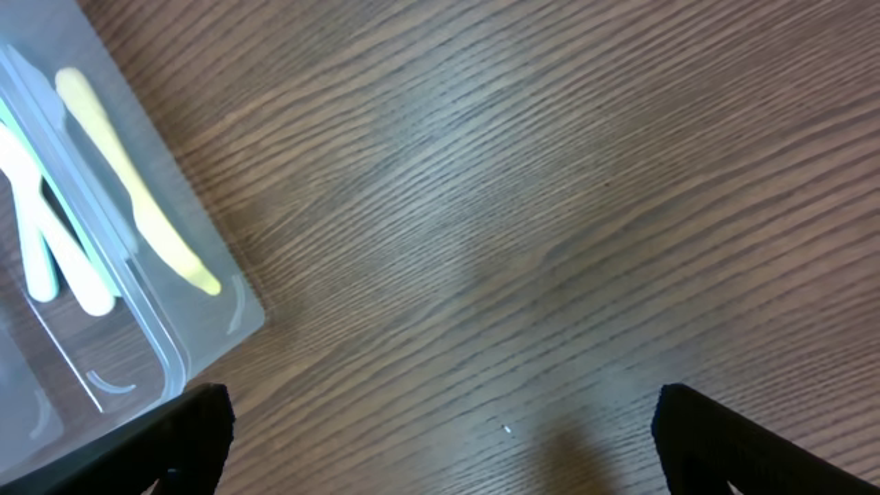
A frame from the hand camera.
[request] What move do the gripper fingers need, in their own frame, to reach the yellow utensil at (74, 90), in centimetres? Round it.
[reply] left 24 / up 4 / forward 23
